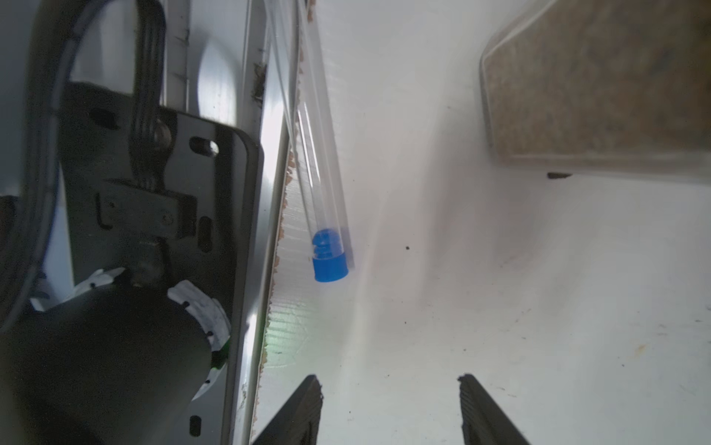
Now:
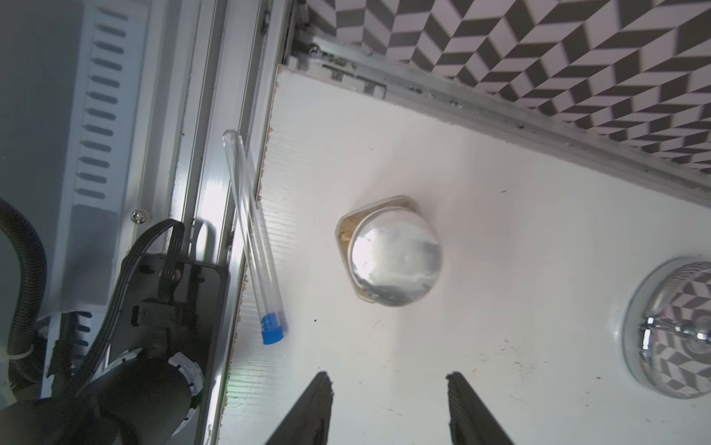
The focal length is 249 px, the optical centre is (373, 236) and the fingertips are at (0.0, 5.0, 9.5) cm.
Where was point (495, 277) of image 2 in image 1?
out of view
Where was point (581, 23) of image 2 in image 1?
out of view
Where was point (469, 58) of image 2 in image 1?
out of view
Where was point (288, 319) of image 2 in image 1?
[356, 242]
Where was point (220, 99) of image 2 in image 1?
out of view
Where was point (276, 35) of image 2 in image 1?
out of view
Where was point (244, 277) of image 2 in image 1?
[287, 159]
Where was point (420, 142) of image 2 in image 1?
out of view
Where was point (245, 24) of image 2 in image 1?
out of view
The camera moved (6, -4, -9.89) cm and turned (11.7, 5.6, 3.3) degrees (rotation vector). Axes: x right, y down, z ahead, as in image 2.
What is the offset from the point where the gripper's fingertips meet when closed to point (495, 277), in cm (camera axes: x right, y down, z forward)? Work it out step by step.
Match in image 1: out of view, so can't triangulate
Depth ≈ 26.1 cm
Right of the camera ≈ 12.7 cm
Down from the camera ≈ 4.0 cm
Offset = (right, down, depth) - fingertips = (12.7, 4.0, 26.1) - (0.0, 5.0, 9.5) = (12.7, -1.0, 16.6) cm
Would the fingertips close on that exact spot? no
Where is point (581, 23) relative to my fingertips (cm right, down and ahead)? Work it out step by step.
Match in image 1: out of view, so can't triangulate
Depth ≈ 18.1 cm
Right of the camera ≈ 15.1 cm
Down from the camera ≈ -14.6 cm
Offset = (right, down, depth) - fingertips = (15.1, -14.6, 18.1) - (0.0, 5.0, 9.5) = (15.1, -19.6, 8.6) cm
Would the fingertips close on that exact spot? no
